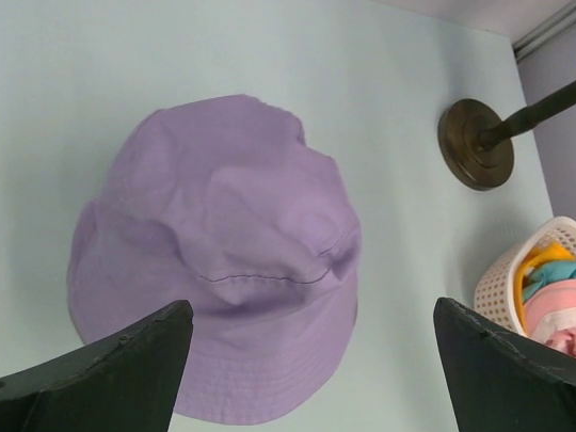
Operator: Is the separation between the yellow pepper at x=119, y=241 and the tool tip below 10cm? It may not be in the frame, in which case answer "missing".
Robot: missing
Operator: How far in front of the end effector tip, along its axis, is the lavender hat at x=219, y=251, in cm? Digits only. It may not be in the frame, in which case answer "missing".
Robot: 5.4
